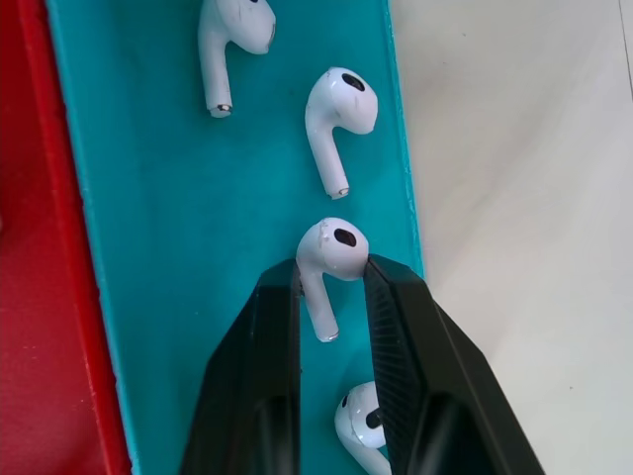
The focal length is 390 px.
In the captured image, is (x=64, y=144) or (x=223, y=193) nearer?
(x=64, y=144)

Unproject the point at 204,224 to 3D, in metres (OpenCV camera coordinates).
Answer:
(-0.030, -0.005, 0.110)

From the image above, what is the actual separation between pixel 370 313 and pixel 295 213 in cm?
3.8

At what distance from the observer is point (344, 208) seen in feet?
0.38

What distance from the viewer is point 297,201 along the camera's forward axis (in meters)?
0.11

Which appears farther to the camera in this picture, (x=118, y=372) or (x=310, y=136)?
(x=310, y=136)

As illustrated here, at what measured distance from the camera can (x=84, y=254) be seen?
0.07 meters

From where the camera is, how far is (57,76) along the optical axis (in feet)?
0.24

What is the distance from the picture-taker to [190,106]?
106 millimetres

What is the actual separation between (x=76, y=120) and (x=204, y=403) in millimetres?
57

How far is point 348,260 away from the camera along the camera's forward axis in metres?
0.09

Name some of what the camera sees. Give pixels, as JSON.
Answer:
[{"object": "shallow blue tray", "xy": [149, 246]}]

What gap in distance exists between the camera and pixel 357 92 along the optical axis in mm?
104

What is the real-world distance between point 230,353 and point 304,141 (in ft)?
0.22

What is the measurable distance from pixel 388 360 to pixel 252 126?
0.07 m

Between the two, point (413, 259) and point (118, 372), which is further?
point (413, 259)

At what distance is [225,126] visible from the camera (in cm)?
11.0

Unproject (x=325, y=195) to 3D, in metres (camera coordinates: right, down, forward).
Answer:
(0.005, -0.013, 0.113)
